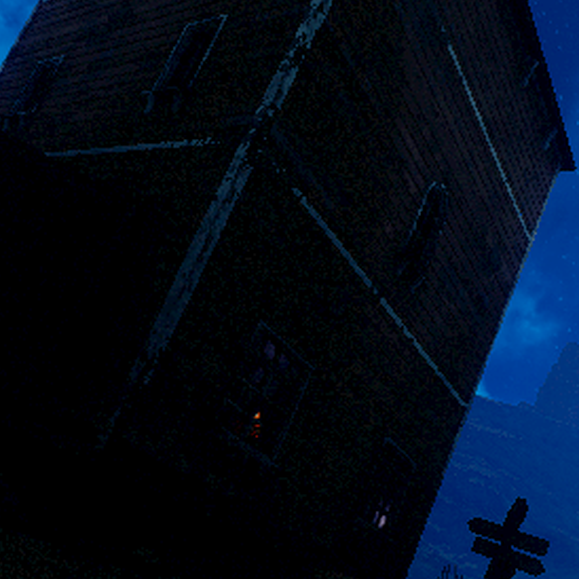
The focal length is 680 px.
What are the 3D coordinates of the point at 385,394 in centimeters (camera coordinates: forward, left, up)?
(1116, -158, -179)

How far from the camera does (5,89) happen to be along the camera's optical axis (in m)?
13.4

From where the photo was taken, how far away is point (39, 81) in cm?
1297

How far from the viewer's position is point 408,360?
11658mm

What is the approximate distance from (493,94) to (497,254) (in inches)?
117

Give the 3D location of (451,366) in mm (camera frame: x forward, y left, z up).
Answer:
(12977, -3056, -1549)

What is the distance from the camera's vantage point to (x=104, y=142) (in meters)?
10.2

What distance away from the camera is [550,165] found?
1556cm

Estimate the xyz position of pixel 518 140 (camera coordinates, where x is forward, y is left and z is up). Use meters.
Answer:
(14.07, -4.40, 2.73)

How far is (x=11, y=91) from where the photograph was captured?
13.2m

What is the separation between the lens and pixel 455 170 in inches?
480

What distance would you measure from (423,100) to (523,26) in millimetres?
3606

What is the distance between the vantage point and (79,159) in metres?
10.4

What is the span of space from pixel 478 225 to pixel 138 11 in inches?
274

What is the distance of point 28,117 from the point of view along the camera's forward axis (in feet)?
39.5
